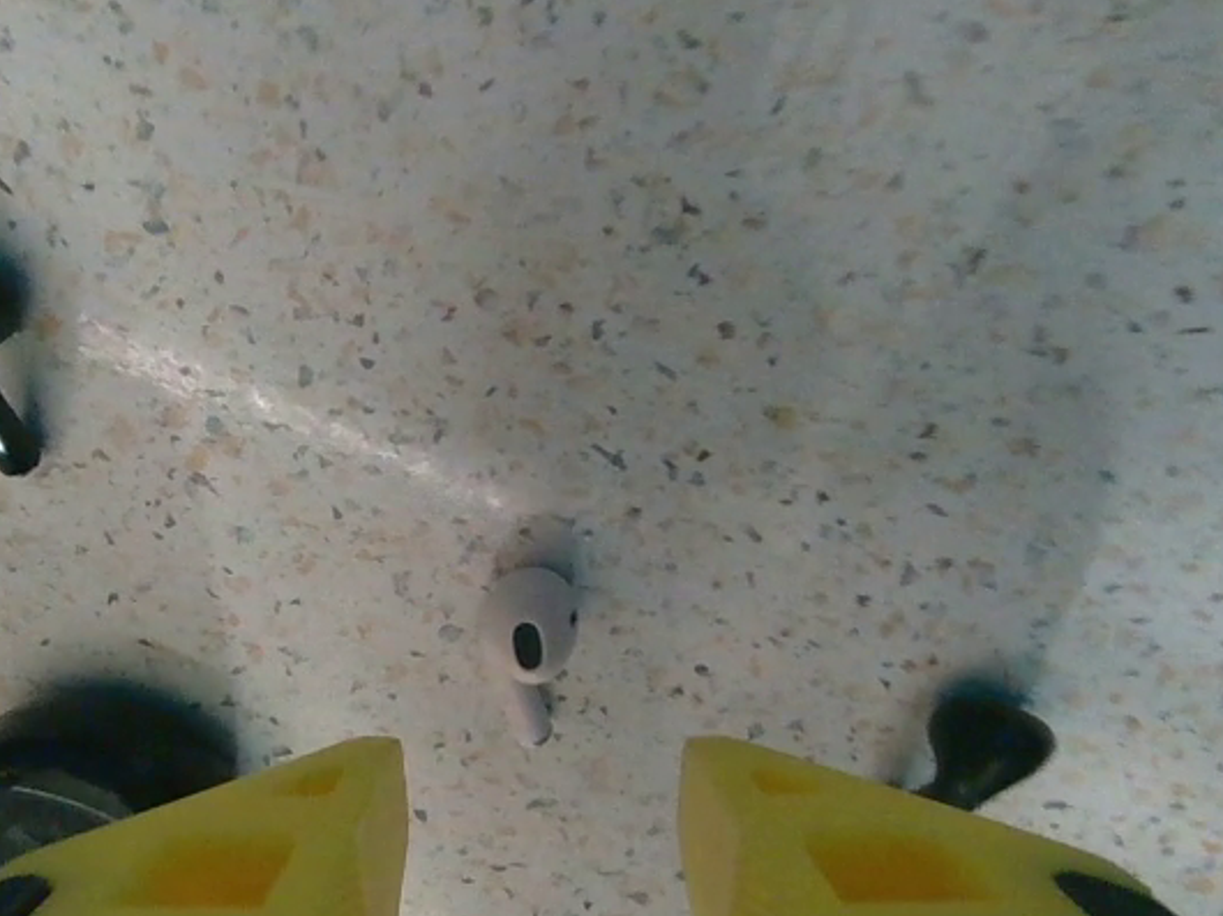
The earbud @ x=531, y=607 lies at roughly 0.119 m from the camera.
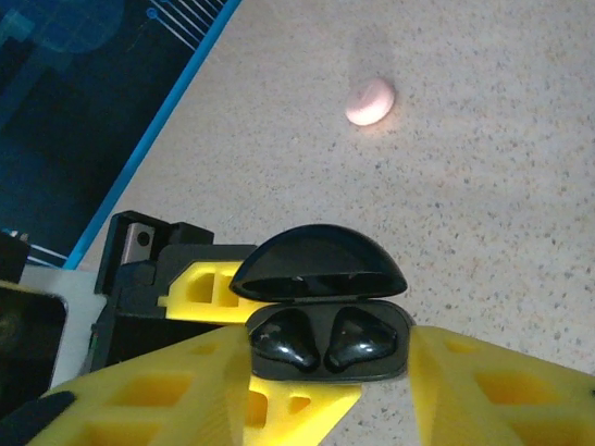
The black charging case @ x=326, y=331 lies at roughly 0.112 m from the camera.
